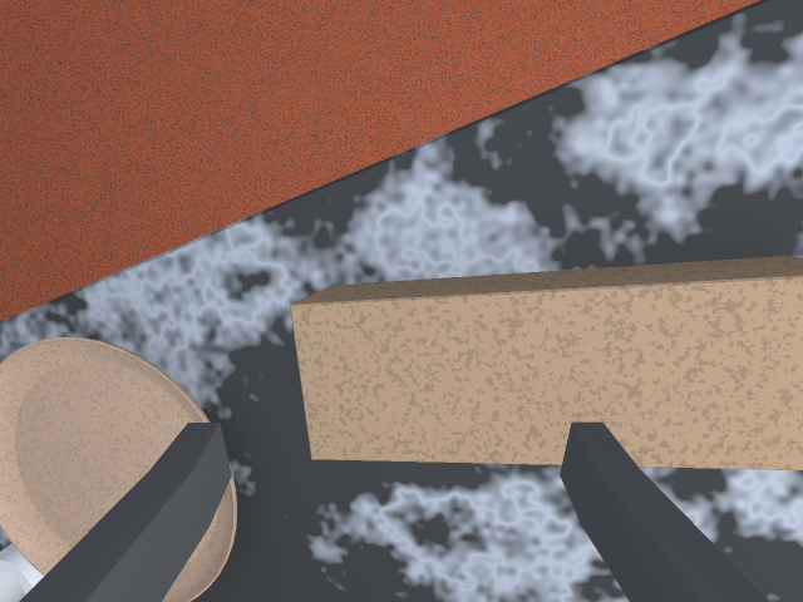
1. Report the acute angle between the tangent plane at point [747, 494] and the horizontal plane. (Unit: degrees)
0
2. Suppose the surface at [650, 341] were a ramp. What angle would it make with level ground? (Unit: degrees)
0
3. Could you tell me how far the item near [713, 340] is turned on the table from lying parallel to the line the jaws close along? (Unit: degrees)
6
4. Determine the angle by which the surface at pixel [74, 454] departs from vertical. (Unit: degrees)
90
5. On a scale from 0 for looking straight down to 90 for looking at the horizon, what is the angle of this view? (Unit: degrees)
16
